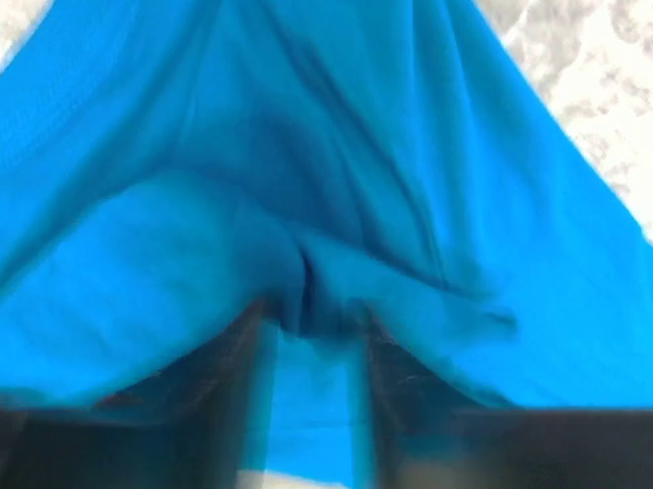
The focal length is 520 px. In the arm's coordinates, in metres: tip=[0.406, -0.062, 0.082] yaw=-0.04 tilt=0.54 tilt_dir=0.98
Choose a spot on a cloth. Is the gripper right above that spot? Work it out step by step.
Cloth: at (244, 112)
Where the gripper would land: (269, 222)
Offset right in the image: about -0.007 m
Offset up in the image: about 0.043 m
Image right, in the arm's axes = (cos(yaw), sin(yaw)) = (cos(-0.04), sin(-0.04)) = (0.999, -0.040)
Image up, in the arm's axes = (-sin(yaw), cos(yaw)) = (0.040, 0.999)
Move = offset right * image right + offset up * image up = -0.007 * (0.999, -0.040) + 0.043 * (0.040, 0.999) = (-0.005, 0.043) m
Goal = tip + move = (0.406, -0.062) + (-0.005, 0.043) = (0.401, -0.019) m
Length of the move = sqrt((-0.005)^2 + 0.043^2) = 0.043 m
Lined up (within 0.02 m)? 0.043 >= 0.02, so no
